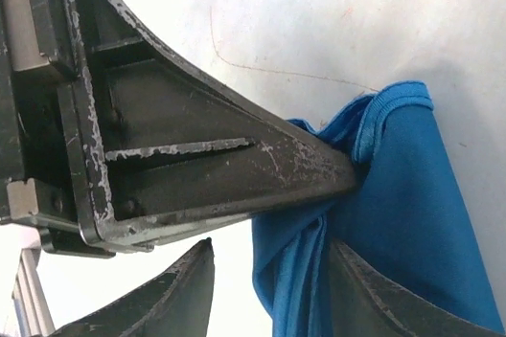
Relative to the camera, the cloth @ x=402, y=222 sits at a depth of 129 millimetres.
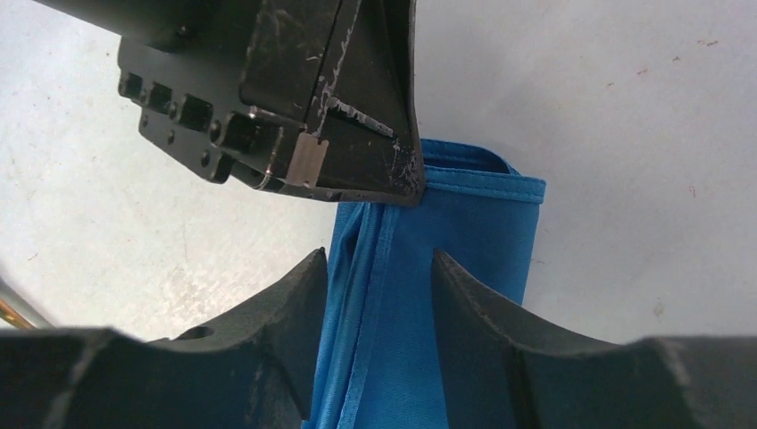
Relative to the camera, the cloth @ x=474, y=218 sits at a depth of 153 millimetres.
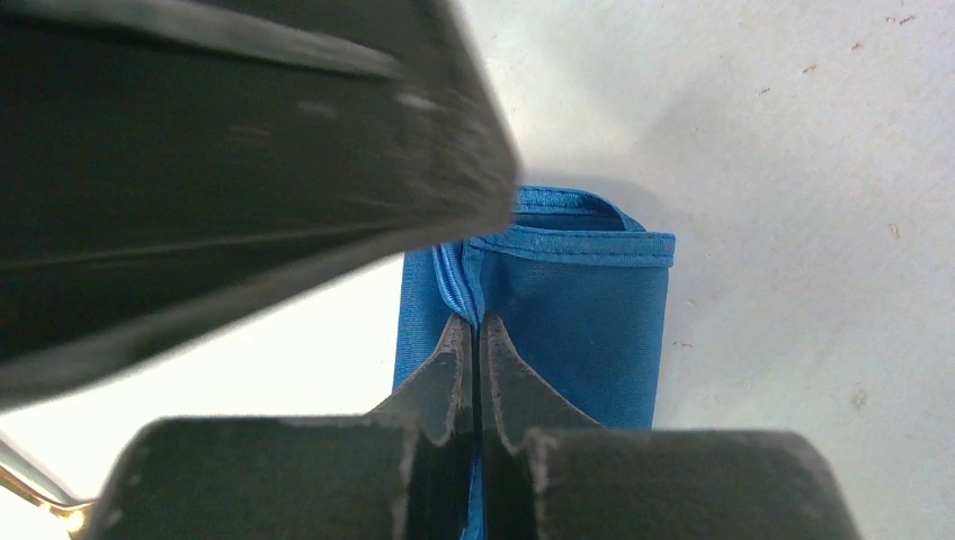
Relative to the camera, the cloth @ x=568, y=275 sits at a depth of 141 millimetres.
